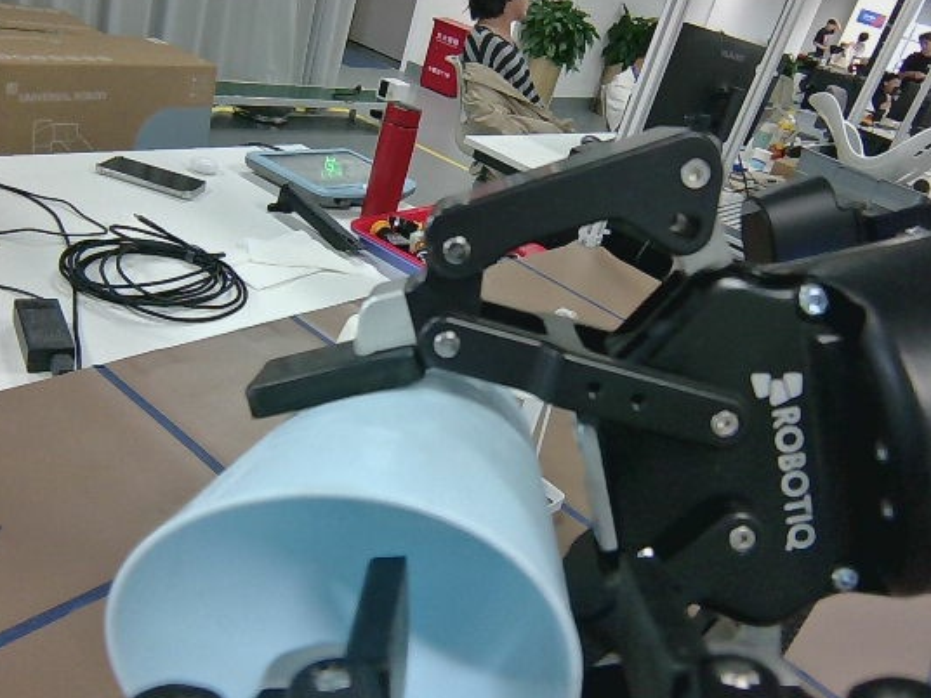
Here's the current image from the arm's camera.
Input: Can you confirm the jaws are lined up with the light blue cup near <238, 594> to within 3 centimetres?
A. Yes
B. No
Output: B.
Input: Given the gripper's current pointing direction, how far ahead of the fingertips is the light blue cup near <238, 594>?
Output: 0.9 centimetres
